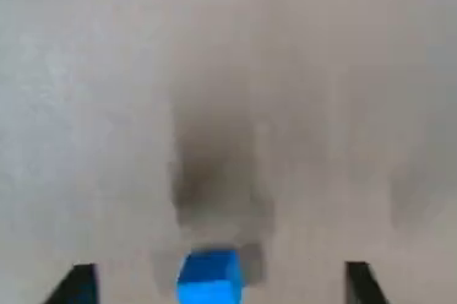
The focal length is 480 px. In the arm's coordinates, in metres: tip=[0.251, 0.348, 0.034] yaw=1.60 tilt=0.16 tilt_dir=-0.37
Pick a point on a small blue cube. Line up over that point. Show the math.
Small blue cube: at (210, 277)
Where the gripper would land: (235, 221)
Error right in the image ≈ -0.007 m
Error up in the image ≈ -0.009 m
Image right, in the arm's axes = (cos(yaw), sin(yaw)) = (cos(1.60), sin(1.60)) = (-0.029, 1.000)
Image up, in the arm's axes = (-sin(yaw), cos(yaw)) = (-1.000, -0.029)
Move = error right · image right + error up · image up = -0.007 · (-0.029, 1.000) + (-0.009) · (-1.000, -0.029) = (0.009, -0.007) m
Target = tip + move = (0.251, 0.348) + (0.009, -0.007) = (0.260, 0.341) m
Length of the move = √(0.009² + (-0.007)²) = 0.011 m
Lined up to begin with (within 0.02 m)? 0.011 < 0.02, so yes
